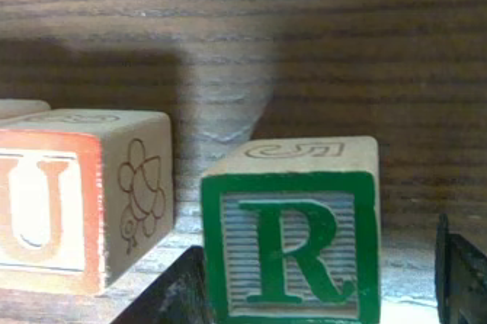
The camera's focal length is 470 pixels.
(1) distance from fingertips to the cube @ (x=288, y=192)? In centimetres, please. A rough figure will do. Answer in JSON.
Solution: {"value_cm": 3}
